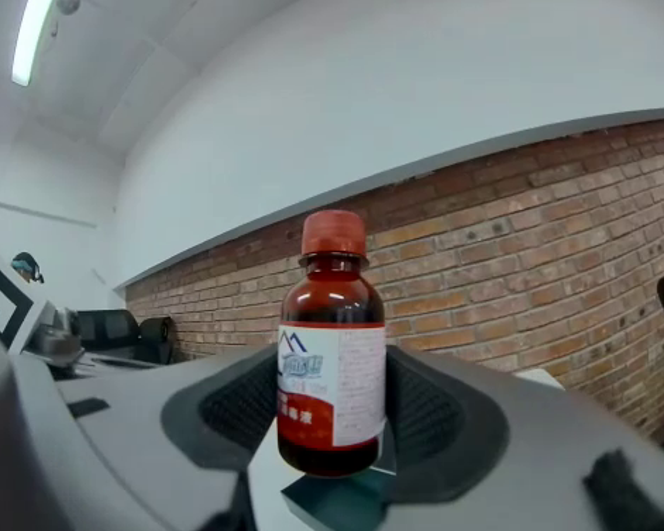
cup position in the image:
Cup not visible.
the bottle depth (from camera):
7.8 cm.
